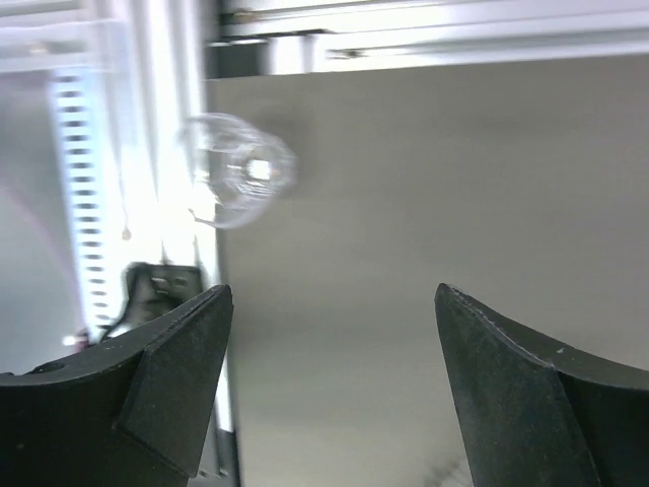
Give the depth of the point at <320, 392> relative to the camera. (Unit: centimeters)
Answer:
32.0 centimeters, roughly.
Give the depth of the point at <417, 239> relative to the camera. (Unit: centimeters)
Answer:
27.8 centimeters, roughly.
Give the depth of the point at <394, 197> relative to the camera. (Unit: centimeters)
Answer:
27.5 centimeters, roughly.
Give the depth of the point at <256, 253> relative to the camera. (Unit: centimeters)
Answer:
30.6 centimeters, roughly.
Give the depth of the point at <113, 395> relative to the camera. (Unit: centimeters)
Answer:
7.1 centimeters, roughly.
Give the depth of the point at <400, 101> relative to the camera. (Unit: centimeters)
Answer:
26.1 centimeters, roughly.
